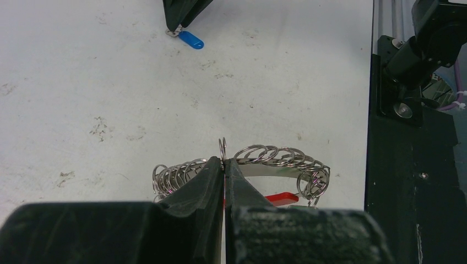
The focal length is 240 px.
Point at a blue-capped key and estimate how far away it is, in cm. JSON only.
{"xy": [187, 37], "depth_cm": 39.7}
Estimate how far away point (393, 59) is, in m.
0.390
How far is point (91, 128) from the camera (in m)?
0.304
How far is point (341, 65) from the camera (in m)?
0.415
